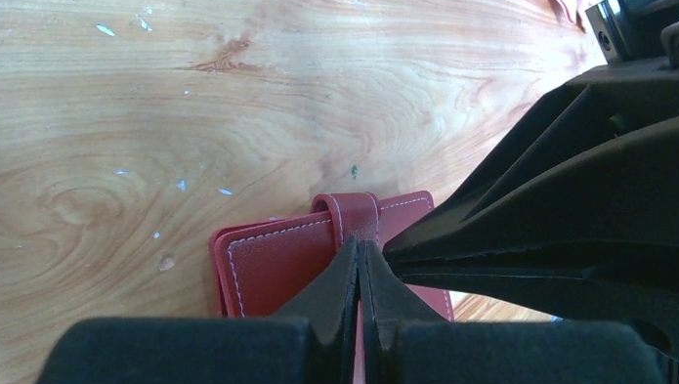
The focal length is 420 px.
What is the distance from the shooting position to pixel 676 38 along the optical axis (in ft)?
0.24

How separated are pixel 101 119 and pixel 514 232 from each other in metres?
0.11

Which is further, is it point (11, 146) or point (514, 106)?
point (514, 106)

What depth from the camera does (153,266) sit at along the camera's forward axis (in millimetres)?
120

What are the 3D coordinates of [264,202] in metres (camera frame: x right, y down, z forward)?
(-0.026, 0.004, 0.147)

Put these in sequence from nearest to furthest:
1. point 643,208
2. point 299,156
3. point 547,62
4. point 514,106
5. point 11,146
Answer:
point 643,208, point 11,146, point 299,156, point 514,106, point 547,62

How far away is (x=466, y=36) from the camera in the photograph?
251mm

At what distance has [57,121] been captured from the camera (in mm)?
107

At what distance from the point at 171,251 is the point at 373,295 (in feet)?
0.21

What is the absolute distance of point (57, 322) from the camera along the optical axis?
0.10 m

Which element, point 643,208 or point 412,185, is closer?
point 643,208

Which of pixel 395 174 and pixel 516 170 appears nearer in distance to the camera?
pixel 516 170

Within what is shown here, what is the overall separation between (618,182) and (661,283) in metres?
0.02

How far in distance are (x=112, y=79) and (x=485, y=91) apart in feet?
0.70

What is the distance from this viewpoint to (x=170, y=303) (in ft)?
0.40

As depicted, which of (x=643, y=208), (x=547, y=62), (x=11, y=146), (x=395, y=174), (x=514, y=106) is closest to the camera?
(x=643, y=208)

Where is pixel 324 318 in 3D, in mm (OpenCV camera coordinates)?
(-3, 24, 81)

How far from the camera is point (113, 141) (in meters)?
0.12

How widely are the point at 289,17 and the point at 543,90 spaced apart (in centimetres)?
25.5

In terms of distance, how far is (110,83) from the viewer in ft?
0.38

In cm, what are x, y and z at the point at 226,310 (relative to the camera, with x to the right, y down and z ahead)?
(-3.4, 3.6, 12.9)

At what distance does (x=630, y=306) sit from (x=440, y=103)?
164mm

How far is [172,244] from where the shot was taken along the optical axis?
0.12 meters
